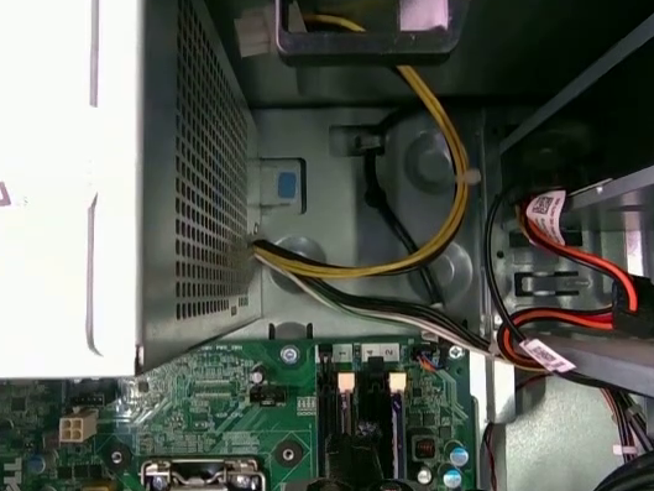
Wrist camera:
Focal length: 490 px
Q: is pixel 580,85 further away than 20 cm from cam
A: no
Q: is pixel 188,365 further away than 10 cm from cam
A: yes
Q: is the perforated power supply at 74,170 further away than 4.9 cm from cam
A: yes
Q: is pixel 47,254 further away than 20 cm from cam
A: no
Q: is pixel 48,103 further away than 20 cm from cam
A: no
